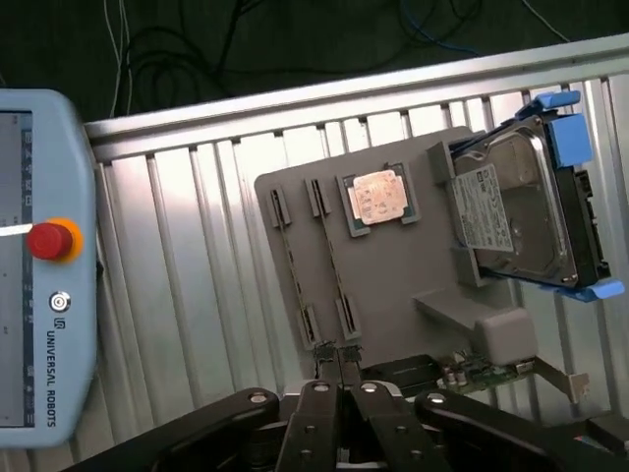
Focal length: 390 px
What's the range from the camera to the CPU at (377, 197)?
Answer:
339 mm.
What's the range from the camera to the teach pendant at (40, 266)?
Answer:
310 mm.
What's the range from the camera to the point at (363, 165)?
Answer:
352 mm.
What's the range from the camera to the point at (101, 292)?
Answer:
352 mm.
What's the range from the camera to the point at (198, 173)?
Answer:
357 mm.
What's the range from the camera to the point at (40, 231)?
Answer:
291 mm.
